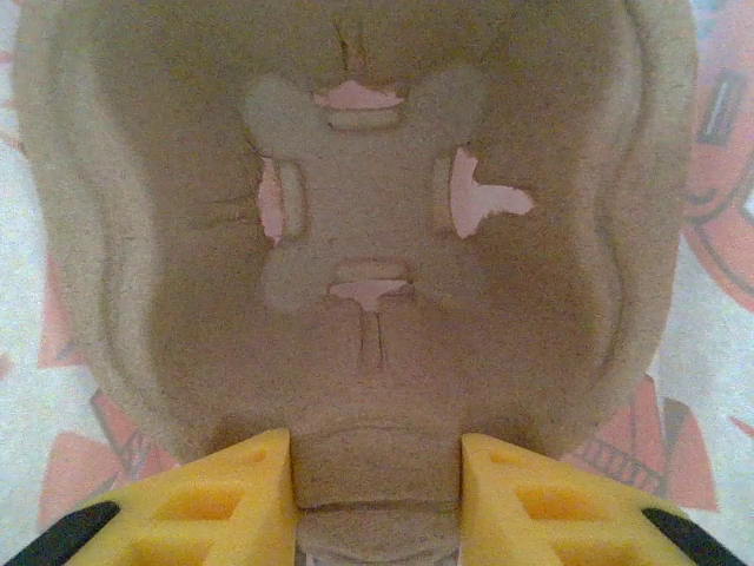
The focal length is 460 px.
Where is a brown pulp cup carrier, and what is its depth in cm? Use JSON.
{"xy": [365, 236], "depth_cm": 11.6}
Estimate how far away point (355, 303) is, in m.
0.12
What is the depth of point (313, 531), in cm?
8.6
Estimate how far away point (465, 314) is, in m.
0.11
